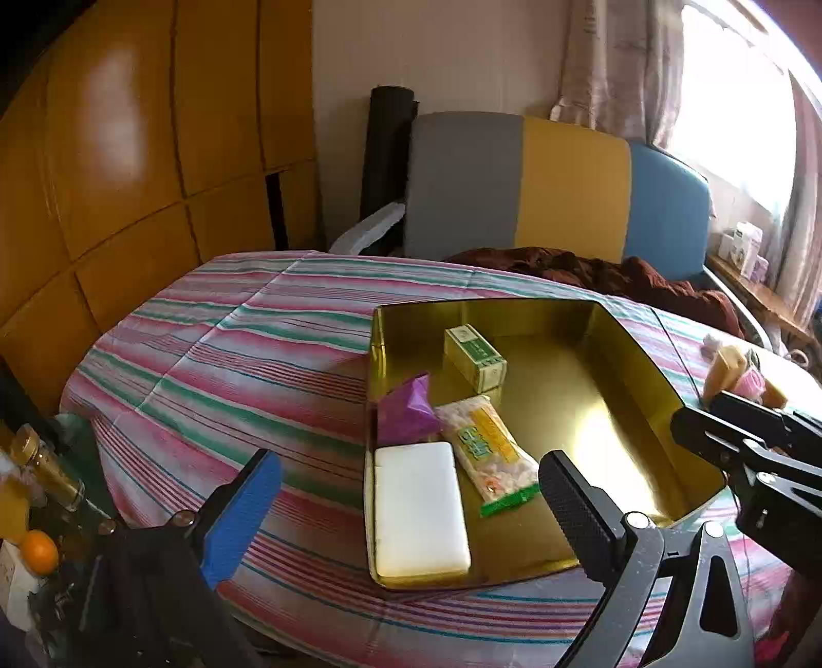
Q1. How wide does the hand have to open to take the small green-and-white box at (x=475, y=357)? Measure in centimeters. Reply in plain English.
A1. The real width of the small green-and-white box at (x=475, y=357) is roughly 4.0 cm.

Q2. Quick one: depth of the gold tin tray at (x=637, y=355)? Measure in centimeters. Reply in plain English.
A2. The gold tin tray at (x=637, y=355) lies at roughly 27.0 cm from the camera.

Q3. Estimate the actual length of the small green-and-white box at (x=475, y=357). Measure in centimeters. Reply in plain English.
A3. The maximum extent of the small green-and-white box at (x=475, y=357) is roughly 7.8 cm.

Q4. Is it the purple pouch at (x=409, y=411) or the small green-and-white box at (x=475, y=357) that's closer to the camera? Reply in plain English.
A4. In the depth comparison of the purple pouch at (x=409, y=411) and the small green-and-white box at (x=475, y=357), the closer one is the purple pouch.

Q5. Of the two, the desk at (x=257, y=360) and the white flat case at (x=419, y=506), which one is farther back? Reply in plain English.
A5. Checking the desk at (x=257, y=360) against the white flat case at (x=419, y=506), the farther from the camera turns out to be the desk.

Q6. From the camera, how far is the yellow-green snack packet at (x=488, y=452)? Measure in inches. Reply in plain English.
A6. The yellow-green snack packet at (x=488, y=452) lies at roughly 8.5 in from the camera.

